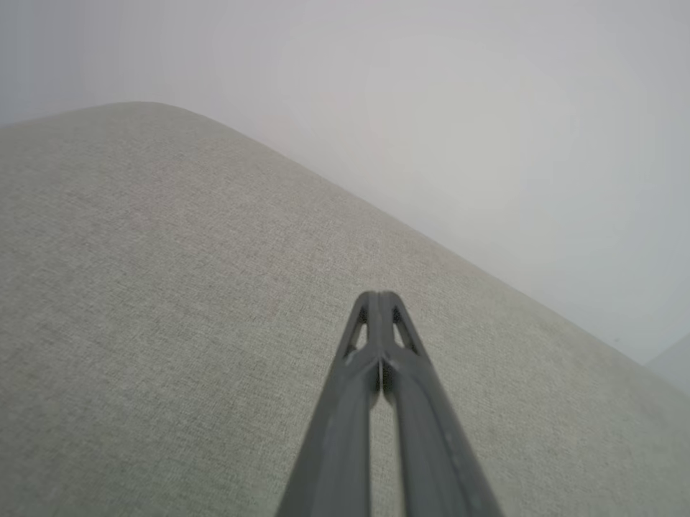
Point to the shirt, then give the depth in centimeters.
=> I don't see the shirt anywhere in the frame.
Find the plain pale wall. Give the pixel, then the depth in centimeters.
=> x=497, y=108, 52.4 centimetres
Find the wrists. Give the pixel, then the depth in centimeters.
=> No wrists in view, so I can't say.
